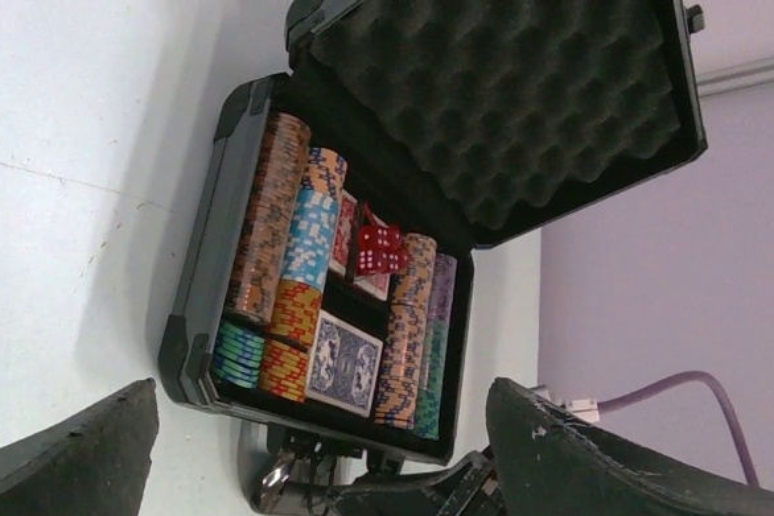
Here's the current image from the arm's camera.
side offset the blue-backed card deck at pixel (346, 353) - right: 0.7 inches
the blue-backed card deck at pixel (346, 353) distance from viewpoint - 17.6 inches
